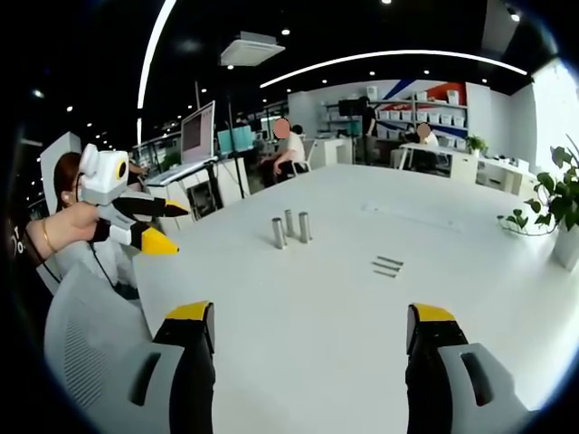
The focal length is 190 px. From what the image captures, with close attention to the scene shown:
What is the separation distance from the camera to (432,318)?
0.300 ft

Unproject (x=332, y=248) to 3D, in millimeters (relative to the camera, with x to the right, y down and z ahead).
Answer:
(62, 57, 384)

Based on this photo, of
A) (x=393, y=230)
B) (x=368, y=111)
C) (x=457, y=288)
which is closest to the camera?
(x=457, y=288)

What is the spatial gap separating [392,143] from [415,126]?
2.898 feet

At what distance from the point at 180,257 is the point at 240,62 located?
3.78 metres

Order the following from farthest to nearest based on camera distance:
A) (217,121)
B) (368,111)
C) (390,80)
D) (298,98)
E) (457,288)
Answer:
(298,98) → (390,80) → (368,111) → (217,121) → (457,288)

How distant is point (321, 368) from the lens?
0.17 metres

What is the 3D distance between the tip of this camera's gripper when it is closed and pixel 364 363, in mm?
129

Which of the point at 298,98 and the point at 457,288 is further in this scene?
the point at 298,98

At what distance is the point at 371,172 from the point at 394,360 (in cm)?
92.2

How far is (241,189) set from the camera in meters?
2.00

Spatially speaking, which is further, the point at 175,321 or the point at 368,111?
the point at 368,111

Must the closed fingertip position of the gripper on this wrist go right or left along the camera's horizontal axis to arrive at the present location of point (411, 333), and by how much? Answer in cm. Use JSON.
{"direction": "right", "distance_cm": 6.9}

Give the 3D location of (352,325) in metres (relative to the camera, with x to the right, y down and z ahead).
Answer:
(0.066, 0.139, 0.218)

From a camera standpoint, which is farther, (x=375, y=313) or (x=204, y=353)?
(x=375, y=313)

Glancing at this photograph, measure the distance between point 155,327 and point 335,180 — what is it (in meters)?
0.82

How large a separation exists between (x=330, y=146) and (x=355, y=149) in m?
0.82

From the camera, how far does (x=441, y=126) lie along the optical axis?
11.692ft

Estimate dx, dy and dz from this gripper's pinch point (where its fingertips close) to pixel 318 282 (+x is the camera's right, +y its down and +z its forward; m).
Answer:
(0.024, 0.040, 0.175)

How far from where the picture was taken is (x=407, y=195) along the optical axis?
1.970 feet

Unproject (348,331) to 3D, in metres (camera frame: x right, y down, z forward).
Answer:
(0.060, 0.143, 0.211)

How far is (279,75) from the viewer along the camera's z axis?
13.969ft

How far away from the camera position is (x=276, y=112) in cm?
574.4

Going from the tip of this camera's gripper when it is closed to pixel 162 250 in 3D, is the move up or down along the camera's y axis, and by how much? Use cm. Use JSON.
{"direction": "up", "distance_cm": 3.1}

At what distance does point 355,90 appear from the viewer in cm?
469.5

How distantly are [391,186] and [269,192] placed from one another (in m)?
0.50

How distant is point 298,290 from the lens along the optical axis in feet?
0.95
